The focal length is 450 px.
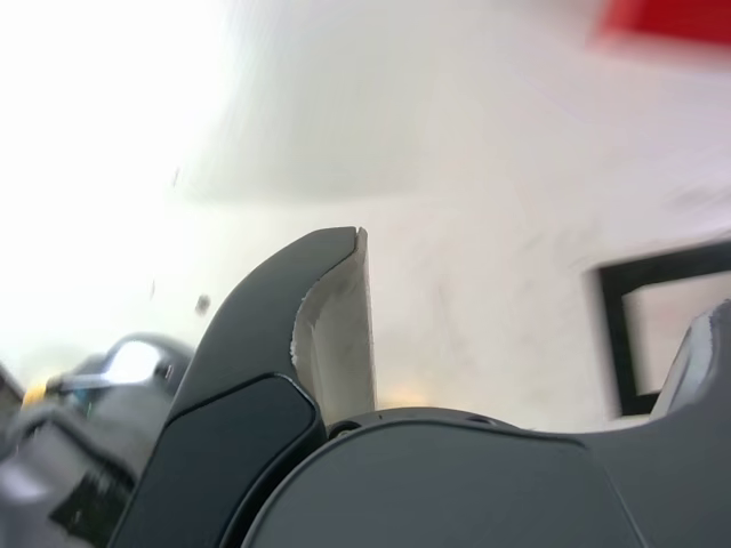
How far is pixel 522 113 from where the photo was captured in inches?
7.93

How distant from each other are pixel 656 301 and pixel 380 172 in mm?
157

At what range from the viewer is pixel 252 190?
0.25m

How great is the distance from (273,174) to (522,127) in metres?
0.13

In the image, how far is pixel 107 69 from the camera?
0.23m

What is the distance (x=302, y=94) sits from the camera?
8.62 inches

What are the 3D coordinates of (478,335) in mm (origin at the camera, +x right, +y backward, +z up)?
(68, -262, -35)

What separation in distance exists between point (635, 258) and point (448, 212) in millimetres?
96

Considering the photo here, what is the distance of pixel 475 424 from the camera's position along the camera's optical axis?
0.06 meters

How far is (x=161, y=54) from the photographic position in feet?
0.74

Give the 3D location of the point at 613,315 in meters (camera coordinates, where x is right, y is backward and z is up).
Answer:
(0.135, -0.238, -0.022)

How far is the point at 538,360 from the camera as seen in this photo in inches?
10.27

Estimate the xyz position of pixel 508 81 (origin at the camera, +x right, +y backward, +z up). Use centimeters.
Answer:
(6.5, -19.7, 8.6)

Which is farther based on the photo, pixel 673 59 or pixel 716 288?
pixel 716 288

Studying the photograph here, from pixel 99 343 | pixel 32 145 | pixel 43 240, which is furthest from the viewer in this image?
pixel 99 343

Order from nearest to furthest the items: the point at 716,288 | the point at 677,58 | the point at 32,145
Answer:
the point at 677,58 < the point at 716,288 < the point at 32,145

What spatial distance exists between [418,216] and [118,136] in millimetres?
177

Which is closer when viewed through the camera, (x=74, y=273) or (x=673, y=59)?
(x=673, y=59)

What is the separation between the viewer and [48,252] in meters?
0.31

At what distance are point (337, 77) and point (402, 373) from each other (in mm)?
180

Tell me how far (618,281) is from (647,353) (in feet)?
0.16

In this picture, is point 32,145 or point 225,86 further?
point 32,145

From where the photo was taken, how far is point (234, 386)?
0.240 feet
